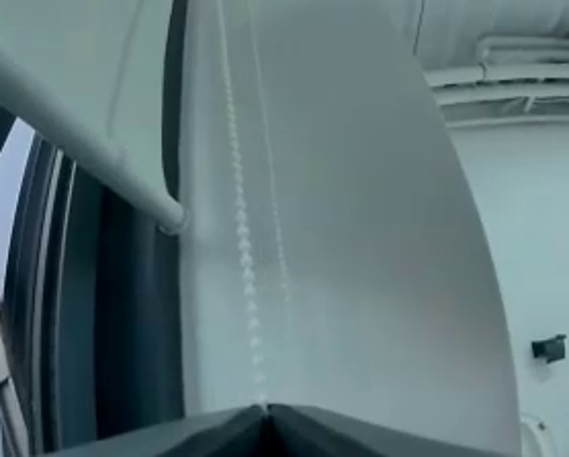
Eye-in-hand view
Question: Not the pixel distance, the real one: how far is pixel column 275, row 386 from pixel column 504, row 25?
a. 7.207m
b. 1.323m
c. 2.327m
d. 4.096m
Answer: c. 2.327m

Question: What's the camera depth reading for pixel column 465, row 23?
a. 0.257m
b. 0.843m
c. 1.527m
d. 0.465m
Answer: c. 1.527m

Question: Estimate how far from the lens pixel column 379, row 136 is.
a. 0.237m
b. 0.376m
c. 0.595m
d. 0.150m
Answer: a. 0.237m

